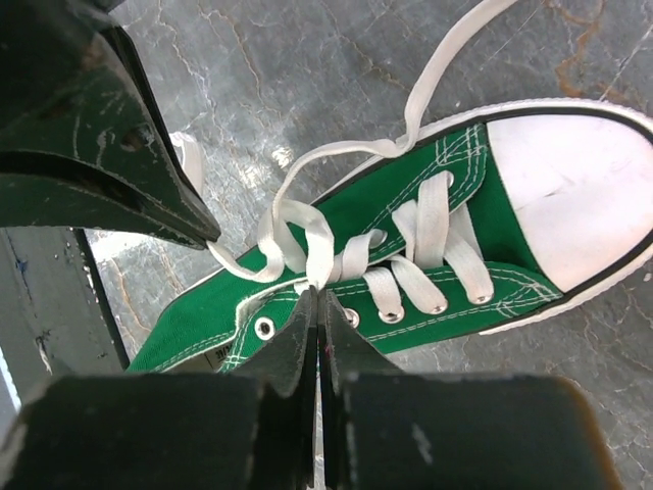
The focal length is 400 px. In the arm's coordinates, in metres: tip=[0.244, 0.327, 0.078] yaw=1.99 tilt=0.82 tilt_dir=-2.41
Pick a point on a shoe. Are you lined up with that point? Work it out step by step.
Shoe: pixel (486, 222)
Spot straight below the gripper: (360, 273)
Gap right in the image ≈ 0.059 m
Gap up in the image ≈ 0.029 m
Image right, in the arm's axes = (cos(yaw), sin(yaw)) = (cos(1.99), sin(1.99)) = (-0.407, 0.913)
Image up, in the arm's axes = (-sin(yaw), cos(yaw)) = (-0.913, -0.407)
Move = gap right × image right + gap up × image up = 0.059 × (-0.407, 0.913) + 0.029 × (-0.913, -0.407) = (-0.050, 0.042) m
New position = tip + move = (0.244, 0.327) + (-0.050, 0.042) = (0.194, 0.369) m
Distance to move = √((-0.050)² + 0.042²) = 0.065 m
Lined up (within 0.02 m)? 0.065 ≥ 0.02, so no
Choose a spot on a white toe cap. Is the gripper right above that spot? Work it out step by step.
White toe cap: pixel (576, 173)
Spot straight below the gripper: (360, 273)
Gap right in the image ≈ 0.088 m
Gap up in the image ≈ 0.046 m
Image right, in the arm's axes = (cos(yaw), sin(yaw)) = (cos(1.99), sin(1.99)) = (-0.407, 0.913)
Image up, in the arm's axes = (-sin(yaw), cos(yaw)) = (-0.913, -0.407)
Move = gap right × image right + gap up × image up = 0.088 × (-0.407, 0.913) + 0.046 × (-0.913, -0.407) = (-0.078, 0.062) m
New position = tip + move = (0.244, 0.327) + (-0.078, 0.062) = (0.166, 0.389) m
Distance to move = √((-0.078)² + 0.062²) = 0.100 m
Lined up (within 0.02 m)? 0.100 ≥ 0.02, so no
